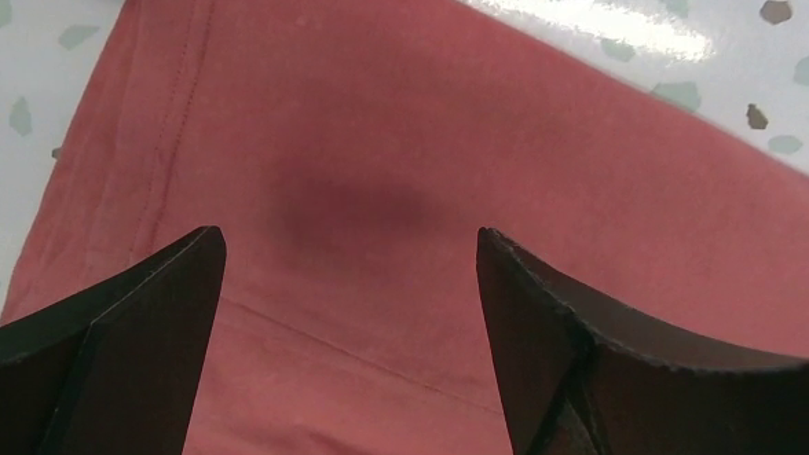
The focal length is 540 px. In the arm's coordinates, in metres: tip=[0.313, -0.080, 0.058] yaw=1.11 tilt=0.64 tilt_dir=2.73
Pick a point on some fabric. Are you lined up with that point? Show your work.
Fabric: at (290, 96)
Going straight down, the gripper lands at: (356, 196)
Offset right in the picture ≈ -0.023 m
Offset up in the picture ≈ 0.035 m
Picture right, in the arm's axes = (cos(yaw), sin(yaw)) = (cos(1.11), sin(1.11)) = (0.445, 0.896)
Picture up, in the arm's axes = (-sin(yaw), cos(yaw)) = (-0.896, 0.445)
Move = offset right × picture right + offset up × picture up = -0.023 × (0.445, 0.896) + 0.035 × (-0.896, 0.445) = (-0.042, -0.005) m
Goal = tip + move = (0.313, -0.080) + (-0.042, -0.005) = (0.271, -0.085) m
Length of the move = √((-0.042)² + (-0.005)²) = 0.042 m
Lined up (within 0.02 m)? 0.042 ≥ 0.02, so no
